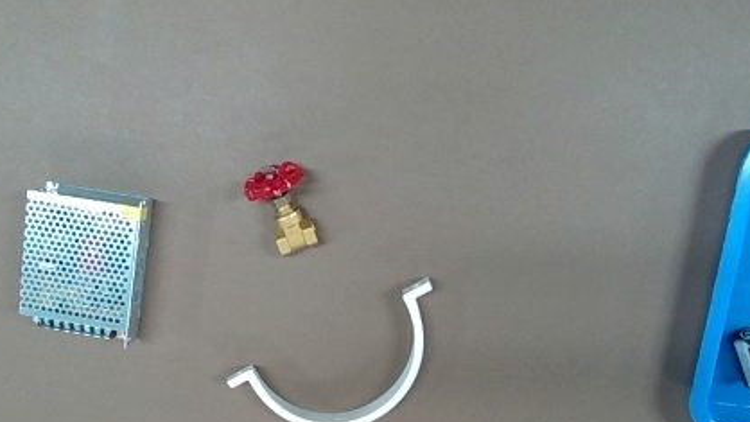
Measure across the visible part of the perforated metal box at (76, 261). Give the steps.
Actual size ≈ 10.7 cm
Endpoints: (23, 255), (144, 269)
Size in pixels = sqrt((144 - 23)^2 + (269 - 255)^2) = 122 px
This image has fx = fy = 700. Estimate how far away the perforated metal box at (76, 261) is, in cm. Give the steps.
Distance = focal length * actual size / size in pixels = 700 * 10.7 / 122 = 61.4 cm
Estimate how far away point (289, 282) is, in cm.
62.3
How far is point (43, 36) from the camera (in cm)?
59.4
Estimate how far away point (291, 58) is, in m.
0.58
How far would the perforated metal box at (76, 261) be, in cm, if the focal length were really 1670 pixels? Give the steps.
Distance = focal length * actual size / size in pixels = 1670 * 10.7 / 122 = 146.5 cm
